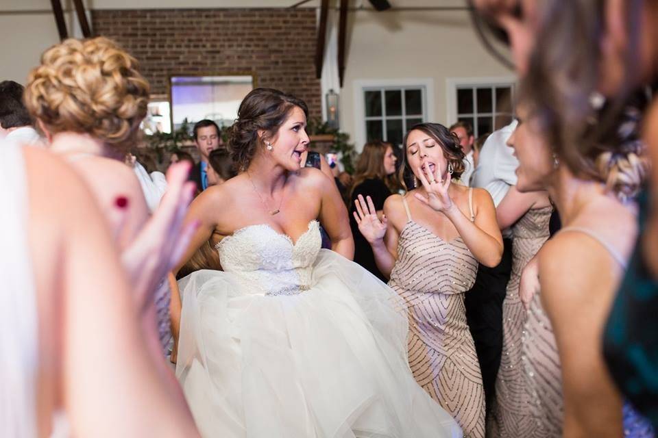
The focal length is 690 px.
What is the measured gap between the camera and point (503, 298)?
332 cm

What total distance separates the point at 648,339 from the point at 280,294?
202 centimetres

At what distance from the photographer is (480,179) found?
371cm

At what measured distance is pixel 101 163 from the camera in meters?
1.35

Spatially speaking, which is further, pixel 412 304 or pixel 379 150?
pixel 379 150

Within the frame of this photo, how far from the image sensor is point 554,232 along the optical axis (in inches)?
117

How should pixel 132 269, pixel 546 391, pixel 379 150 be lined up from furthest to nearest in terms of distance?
pixel 379 150, pixel 546 391, pixel 132 269

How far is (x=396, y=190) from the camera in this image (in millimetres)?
4996

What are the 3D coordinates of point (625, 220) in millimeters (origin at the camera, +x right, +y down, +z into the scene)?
(502, 2, 1168)

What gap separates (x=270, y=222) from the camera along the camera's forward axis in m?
2.80

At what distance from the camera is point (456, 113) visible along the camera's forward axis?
32.4 ft

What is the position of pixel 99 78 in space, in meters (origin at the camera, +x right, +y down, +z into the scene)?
(-0.47, -0.29, 1.42)

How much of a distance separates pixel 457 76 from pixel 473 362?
24.8ft

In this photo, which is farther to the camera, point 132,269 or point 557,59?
point 132,269

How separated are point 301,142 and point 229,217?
17.3 inches

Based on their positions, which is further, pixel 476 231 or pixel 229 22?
pixel 229 22

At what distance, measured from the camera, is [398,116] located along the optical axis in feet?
32.4

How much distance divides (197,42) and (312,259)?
733 cm

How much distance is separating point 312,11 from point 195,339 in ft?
26.4

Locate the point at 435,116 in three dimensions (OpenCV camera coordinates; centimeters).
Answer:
(152, -146, 985)

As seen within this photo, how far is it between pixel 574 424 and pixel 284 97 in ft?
6.59

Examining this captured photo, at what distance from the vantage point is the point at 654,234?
0.66 metres

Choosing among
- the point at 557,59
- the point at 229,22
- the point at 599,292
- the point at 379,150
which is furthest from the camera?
the point at 229,22
